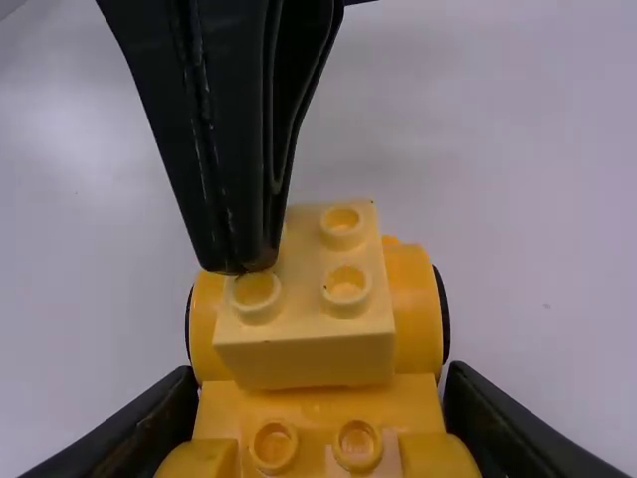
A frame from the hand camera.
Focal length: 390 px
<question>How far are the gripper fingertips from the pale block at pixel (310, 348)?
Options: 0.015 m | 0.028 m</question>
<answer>0.028 m</answer>
